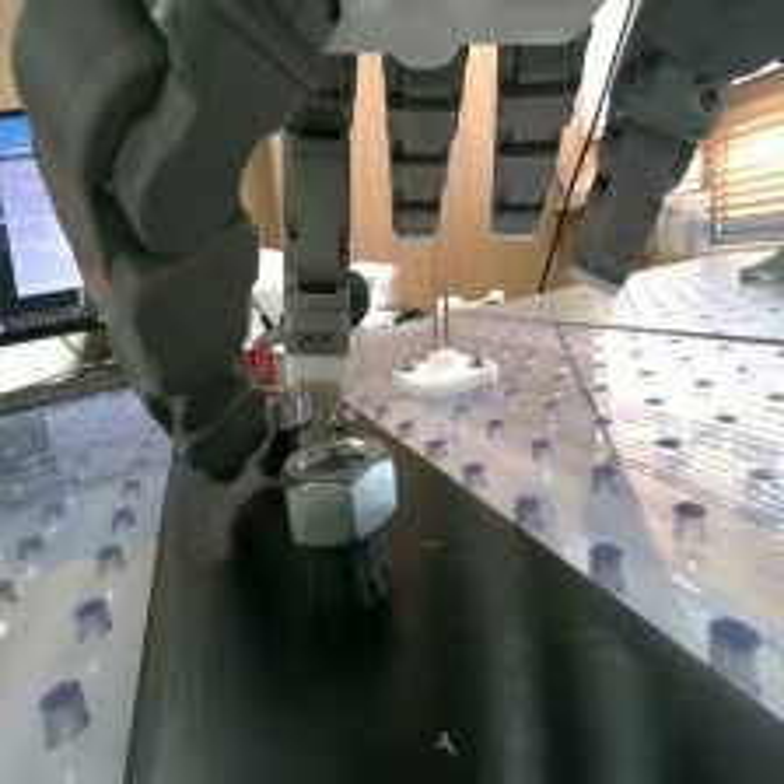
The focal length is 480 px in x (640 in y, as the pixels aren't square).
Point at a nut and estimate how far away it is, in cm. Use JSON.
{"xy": [337, 491], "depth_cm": 7.6}
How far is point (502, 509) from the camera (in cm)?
11.8
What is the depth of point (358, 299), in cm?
102.9
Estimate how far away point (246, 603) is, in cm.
8.5
